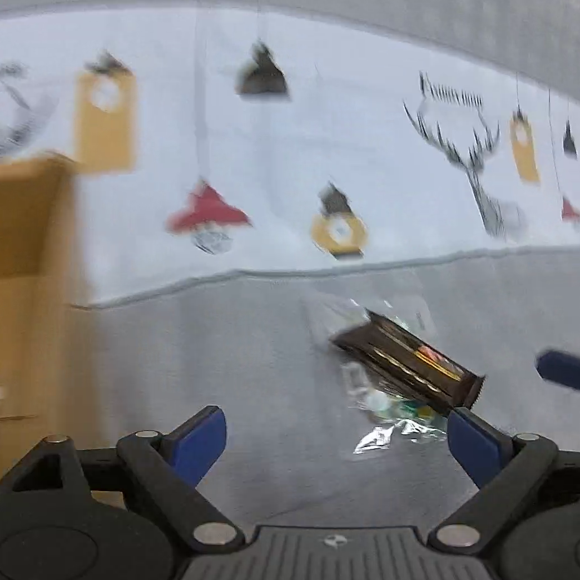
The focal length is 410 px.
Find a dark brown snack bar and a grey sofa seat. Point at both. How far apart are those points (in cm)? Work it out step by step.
Dark brown snack bar: pixel (408, 364), depth ≈ 31.3 cm
Grey sofa seat: pixel (217, 343), depth ≈ 30.8 cm
Gap across the image ≈ 14.8 cm
Depth gap = 31.3 - 30.8 = 0.5 cm
Distance = √(gap across the image² + depth gap²) = √(14.8² + 0.5²) = 14.8 cm
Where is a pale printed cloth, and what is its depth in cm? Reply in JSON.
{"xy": [293, 164], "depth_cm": 41.0}
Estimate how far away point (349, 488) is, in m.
0.259
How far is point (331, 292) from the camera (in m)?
0.381
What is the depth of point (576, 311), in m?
0.472
